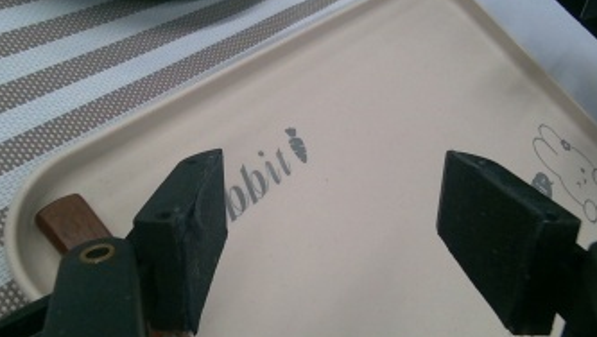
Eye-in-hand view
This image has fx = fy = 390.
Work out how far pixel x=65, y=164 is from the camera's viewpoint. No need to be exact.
0.14 metres
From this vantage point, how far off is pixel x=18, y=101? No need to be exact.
0.15 metres
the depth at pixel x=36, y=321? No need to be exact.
0.06 metres
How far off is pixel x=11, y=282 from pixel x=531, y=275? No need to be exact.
0.15 metres
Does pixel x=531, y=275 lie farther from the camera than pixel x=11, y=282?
no
